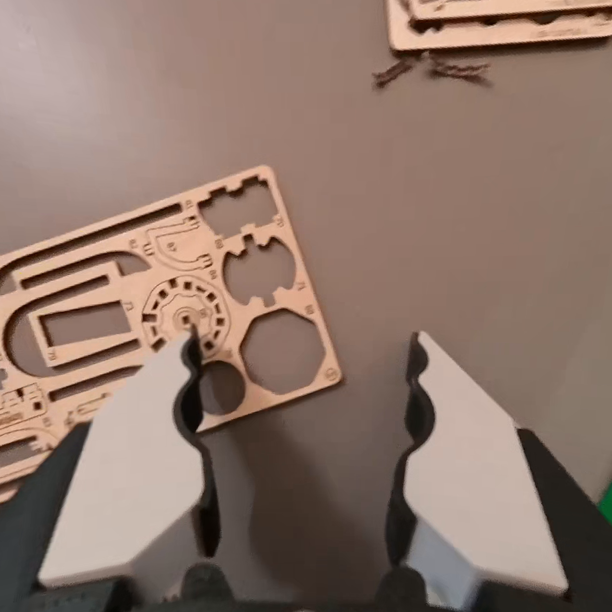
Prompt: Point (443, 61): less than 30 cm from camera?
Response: yes

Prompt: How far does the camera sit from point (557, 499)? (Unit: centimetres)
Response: 7

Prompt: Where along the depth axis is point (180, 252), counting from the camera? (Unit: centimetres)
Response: 16

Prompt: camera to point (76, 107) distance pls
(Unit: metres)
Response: 0.17

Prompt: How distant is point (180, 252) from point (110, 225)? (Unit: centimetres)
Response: 3

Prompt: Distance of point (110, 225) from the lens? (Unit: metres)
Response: 0.16

